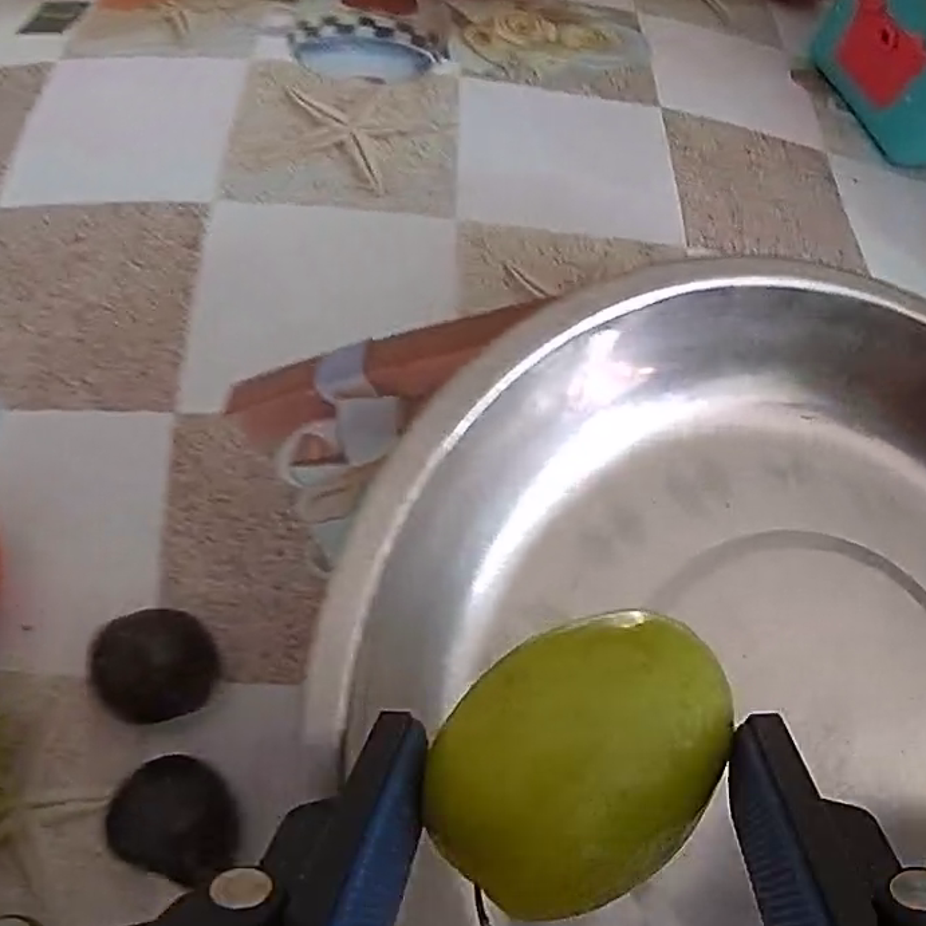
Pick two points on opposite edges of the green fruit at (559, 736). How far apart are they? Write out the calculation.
Actual span ≈ 3.9 cm
Opposite edges: (490, 667), (675, 852)
Apparent span = √((675 - 490)² + (852 - 667)²) = 262 px
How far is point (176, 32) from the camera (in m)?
0.211
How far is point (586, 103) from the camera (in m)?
0.242
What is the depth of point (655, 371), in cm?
19.3
